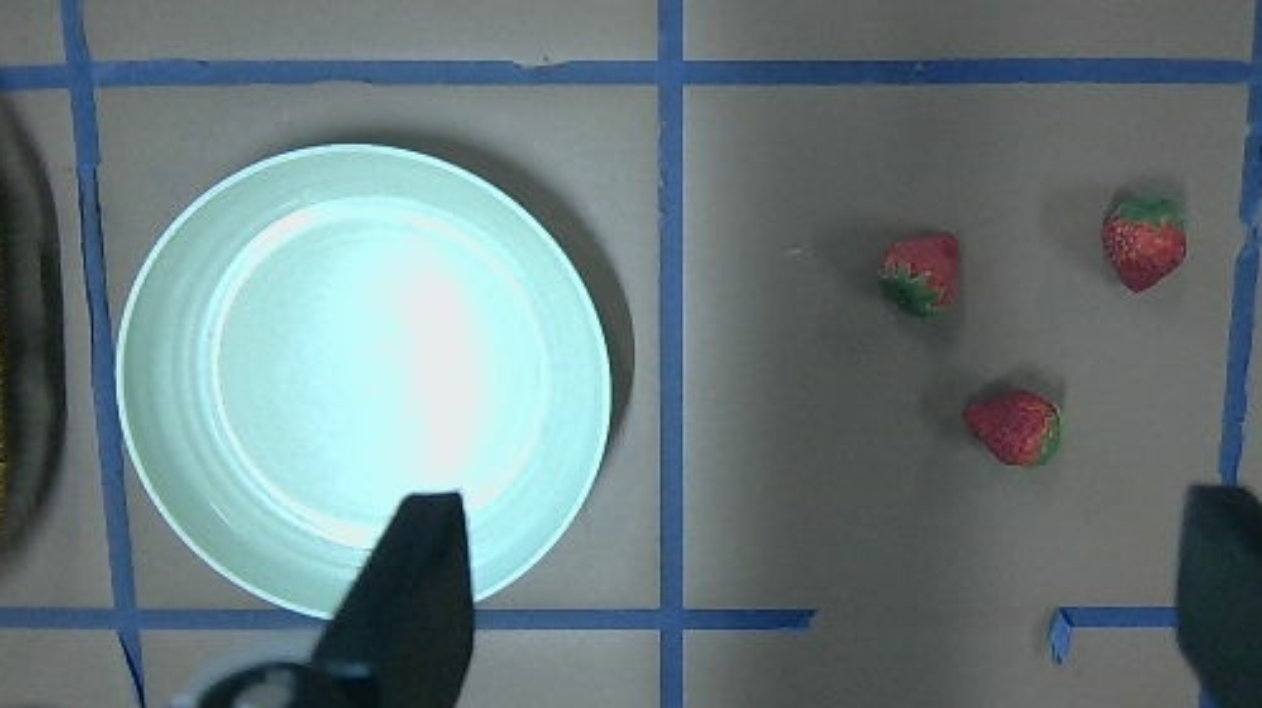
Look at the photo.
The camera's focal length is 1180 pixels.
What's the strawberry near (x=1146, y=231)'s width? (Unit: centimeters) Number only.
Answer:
3
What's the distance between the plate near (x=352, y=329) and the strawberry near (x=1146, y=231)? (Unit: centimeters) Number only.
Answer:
32
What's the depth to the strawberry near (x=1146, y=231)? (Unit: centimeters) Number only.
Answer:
46
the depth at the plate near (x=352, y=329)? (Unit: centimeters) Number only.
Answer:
49
